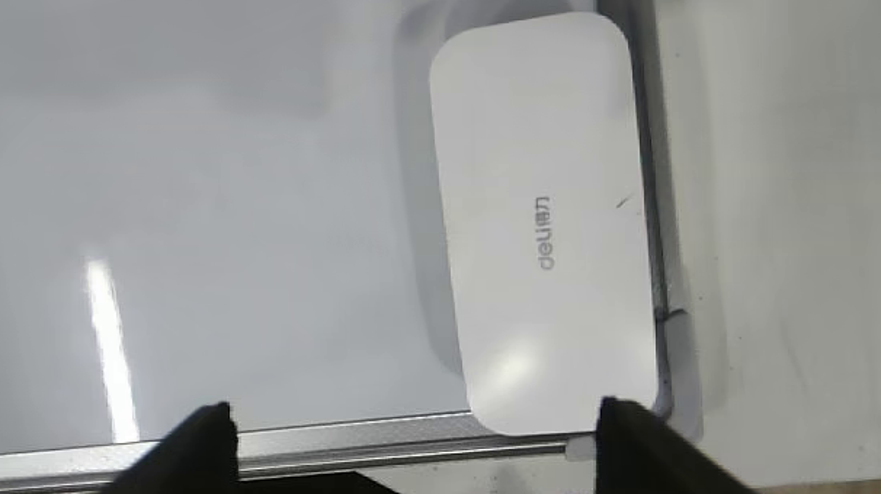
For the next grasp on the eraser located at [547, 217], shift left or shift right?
right
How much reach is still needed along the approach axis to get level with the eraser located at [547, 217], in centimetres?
about 10.9cm
